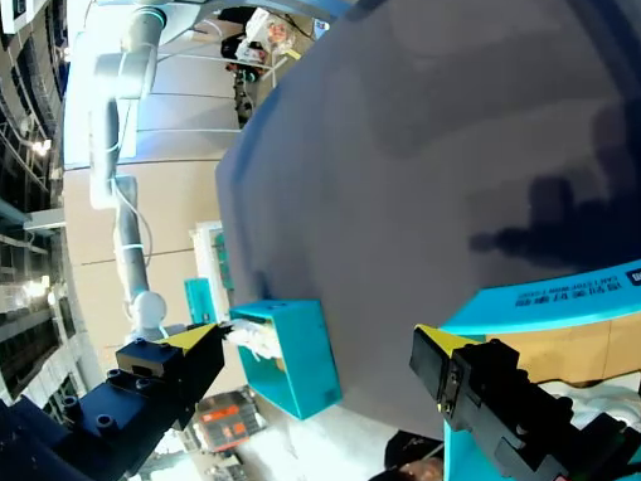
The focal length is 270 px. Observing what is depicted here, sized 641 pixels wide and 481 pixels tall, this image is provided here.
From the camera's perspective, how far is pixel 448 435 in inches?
9.87

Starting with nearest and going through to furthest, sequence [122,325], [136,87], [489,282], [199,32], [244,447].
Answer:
[489,282] < [136,87] < [122,325] < [199,32] < [244,447]

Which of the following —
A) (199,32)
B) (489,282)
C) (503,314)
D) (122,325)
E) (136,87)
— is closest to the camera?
(503,314)

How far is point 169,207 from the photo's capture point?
209.1 cm

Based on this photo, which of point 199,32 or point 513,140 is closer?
point 513,140

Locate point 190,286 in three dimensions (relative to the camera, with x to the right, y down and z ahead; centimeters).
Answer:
(-95.5, 34.8, 178.6)

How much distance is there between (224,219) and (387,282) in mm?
917

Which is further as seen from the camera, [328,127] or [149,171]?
[149,171]

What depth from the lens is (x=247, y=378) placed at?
0.855 meters

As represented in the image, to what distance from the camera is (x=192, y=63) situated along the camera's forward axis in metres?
2.269

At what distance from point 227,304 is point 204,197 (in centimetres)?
104.3

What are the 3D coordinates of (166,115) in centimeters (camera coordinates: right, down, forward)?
(-152.8, -122.8, 211.0)

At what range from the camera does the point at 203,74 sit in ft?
7.783

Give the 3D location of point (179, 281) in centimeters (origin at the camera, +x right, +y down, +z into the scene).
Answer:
(-128.6, 38.6, 217.8)

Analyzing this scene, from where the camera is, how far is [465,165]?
34.2cm

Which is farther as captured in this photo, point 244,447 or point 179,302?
point 244,447

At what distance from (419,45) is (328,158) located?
317 millimetres

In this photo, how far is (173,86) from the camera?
7.023 ft

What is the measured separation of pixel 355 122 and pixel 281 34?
2047mm

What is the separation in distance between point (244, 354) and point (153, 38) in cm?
103.5

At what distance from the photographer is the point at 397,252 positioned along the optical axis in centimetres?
46.7

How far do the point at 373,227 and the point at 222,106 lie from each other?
277.0 centimetres

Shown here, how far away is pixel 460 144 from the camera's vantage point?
342 millimetres
